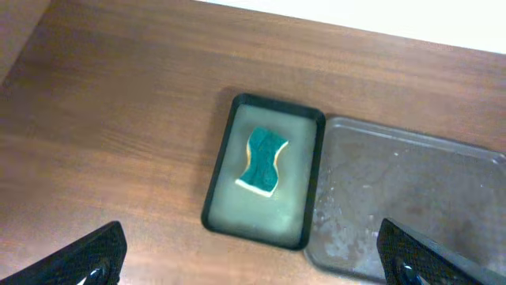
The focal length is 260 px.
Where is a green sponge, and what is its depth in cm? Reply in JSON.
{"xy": [258, 179], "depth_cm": 46.7}
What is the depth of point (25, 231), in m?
0.45
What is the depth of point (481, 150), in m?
0.54
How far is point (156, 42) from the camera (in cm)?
60.2
